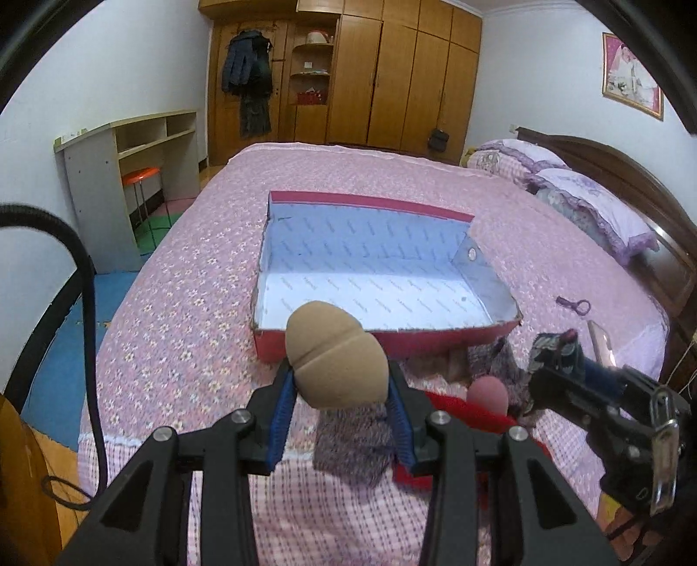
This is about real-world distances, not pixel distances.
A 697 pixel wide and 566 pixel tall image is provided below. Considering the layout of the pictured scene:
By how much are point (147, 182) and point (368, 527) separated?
7.220 feet

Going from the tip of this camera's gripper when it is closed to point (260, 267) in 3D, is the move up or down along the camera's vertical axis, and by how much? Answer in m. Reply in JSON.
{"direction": "up", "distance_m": 0.064}

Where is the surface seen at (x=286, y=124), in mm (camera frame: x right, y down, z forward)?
(-591, -2034, 2638)

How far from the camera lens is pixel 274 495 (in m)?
0.149

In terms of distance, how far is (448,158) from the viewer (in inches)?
104.86

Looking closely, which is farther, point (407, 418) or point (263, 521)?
point (263, 521)

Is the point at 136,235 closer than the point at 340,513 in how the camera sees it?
No

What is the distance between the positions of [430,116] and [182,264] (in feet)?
10.033

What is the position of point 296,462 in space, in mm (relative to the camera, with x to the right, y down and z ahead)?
(-30, 124, 172)

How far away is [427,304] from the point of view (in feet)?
1.027

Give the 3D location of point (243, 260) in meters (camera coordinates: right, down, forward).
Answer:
(-0.120, -0.048, 0.327)

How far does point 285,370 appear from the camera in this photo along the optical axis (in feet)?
0.345

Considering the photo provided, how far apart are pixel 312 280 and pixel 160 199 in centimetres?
213.2

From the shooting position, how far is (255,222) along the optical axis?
418mm

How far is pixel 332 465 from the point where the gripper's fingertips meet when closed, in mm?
95

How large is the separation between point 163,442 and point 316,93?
3198 millimetres

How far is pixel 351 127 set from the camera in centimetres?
237.3

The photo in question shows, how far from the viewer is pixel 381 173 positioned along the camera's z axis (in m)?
0.830

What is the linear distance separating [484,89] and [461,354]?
326.5 cm

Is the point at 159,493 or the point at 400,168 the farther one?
the point at 400,168

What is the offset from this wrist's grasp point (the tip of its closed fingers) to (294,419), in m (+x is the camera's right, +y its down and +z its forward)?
(-0.033, 0.063, 0.066)

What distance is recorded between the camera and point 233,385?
0.210m

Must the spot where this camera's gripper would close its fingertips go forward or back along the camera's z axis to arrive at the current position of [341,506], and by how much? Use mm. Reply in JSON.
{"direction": "forward", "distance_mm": 20}

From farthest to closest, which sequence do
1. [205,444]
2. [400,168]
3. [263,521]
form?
[400,168], [263,521], [205,444]

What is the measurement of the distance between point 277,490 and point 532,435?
0.245m

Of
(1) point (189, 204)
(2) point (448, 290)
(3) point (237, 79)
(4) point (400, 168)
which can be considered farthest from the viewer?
(3) point (237, 79)

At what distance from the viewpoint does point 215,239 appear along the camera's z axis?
0.371m
